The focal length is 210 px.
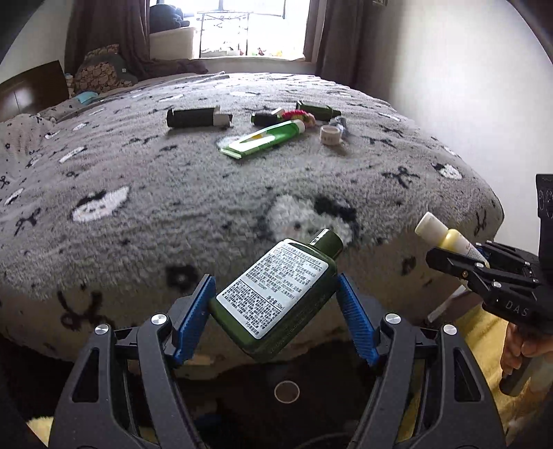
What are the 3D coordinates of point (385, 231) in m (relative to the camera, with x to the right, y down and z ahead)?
(0.118, 0.010, 0.210)

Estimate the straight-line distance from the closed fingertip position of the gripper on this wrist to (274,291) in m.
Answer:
0.036

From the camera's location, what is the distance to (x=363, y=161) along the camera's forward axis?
0.299 m

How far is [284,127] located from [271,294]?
31.4 cm

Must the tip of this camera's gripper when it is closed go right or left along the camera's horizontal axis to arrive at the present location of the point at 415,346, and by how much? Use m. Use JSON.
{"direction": "right", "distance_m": 0.052}

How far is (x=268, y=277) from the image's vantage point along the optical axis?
10.2 cm

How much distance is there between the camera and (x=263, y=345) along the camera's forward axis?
8.0cm

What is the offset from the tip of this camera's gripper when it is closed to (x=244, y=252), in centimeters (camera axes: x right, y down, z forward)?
(-2.7, -0.9, 4.7)

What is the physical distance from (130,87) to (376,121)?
1.555 meters

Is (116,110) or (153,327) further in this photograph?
(116,110)

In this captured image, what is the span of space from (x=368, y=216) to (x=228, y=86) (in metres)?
0.750

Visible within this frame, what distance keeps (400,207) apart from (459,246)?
119 millimetres

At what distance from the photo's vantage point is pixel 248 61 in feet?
4.435

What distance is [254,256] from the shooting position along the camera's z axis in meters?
0.177

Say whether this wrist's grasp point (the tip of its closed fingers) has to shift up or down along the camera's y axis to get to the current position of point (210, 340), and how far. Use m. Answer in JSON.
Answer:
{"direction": "down", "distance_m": 0.082}

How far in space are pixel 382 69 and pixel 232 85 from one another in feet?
4.807

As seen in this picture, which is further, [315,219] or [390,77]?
[390,77]

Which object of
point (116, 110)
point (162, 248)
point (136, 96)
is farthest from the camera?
point (136, 96)

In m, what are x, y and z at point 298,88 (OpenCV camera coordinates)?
(0.081, -0.503, 0.688)

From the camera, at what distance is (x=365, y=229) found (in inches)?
8.12

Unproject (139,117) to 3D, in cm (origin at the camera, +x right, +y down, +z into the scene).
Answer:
(-37.3, -28.3, 43.8)

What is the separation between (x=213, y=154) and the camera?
28.1 cm

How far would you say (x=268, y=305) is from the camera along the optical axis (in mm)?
90

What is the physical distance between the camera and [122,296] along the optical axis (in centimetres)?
14.2

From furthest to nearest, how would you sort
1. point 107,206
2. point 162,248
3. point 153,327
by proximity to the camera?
point 107,206, point 162,248, point 153,327

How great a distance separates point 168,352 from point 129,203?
0.200 meters
